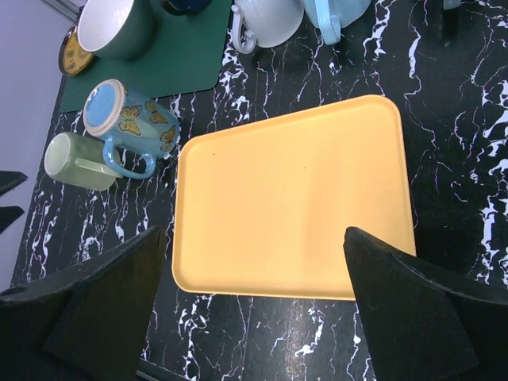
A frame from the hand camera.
Q1. Which side edge of the image is the light blue cup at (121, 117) not nearer to than the handle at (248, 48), right or left?
A1. Right.

Q2. Reading the picture upward from its lower edge, which comes last, the light blue cup or the mug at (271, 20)?
A2. The mug.

Q3. Is it true that the light blue cup is anywhere but the right half of the image?
A3. Yes.

